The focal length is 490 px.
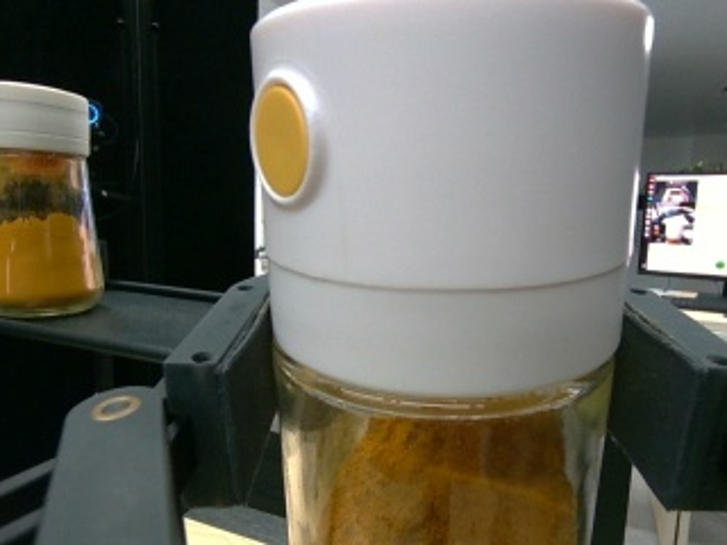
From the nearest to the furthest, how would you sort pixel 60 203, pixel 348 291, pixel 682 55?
pixel 348 291, pixel 60 203, pixel 682 55

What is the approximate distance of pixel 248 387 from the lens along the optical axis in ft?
0.262

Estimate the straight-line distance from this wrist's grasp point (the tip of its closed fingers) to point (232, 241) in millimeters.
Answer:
1412

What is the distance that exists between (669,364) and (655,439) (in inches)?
0.51

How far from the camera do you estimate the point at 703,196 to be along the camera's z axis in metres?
1.533

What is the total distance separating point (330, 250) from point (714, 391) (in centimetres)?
5.8

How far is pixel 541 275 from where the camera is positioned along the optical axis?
0.063 metres

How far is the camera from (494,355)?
0.210ft

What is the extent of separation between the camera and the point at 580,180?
0.200 feet

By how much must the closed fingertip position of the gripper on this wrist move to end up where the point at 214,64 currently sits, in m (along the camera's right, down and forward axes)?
(-0.443, -0.610, 1.336)

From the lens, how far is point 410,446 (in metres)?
0.069

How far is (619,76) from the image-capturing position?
6.0 centimetres

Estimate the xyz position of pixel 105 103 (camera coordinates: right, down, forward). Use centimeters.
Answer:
(-74.1, -48.8, 145.3)

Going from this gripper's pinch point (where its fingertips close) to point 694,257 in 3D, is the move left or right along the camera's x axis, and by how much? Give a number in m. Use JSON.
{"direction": "right", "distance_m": 1.063}

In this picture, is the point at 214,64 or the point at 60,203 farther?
the point at 214,64

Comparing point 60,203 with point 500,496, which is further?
point 60,203

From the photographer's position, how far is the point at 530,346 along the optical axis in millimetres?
65

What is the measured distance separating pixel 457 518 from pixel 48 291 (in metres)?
0.303

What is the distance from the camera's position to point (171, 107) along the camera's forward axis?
150.1 cm

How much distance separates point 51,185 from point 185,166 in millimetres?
1269

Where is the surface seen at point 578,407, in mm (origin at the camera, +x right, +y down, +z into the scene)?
(32, 20, 72)

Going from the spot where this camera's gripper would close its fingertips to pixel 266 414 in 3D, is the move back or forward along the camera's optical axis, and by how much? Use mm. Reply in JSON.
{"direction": "back", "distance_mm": 24}

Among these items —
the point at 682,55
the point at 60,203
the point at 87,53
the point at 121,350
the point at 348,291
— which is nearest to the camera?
the point at 348,291

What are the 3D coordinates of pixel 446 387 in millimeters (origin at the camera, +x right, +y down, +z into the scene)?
(11, 15, 65)

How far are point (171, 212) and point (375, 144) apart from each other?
62.20 inches

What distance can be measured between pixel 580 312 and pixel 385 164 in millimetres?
34

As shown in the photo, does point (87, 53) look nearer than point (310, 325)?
No
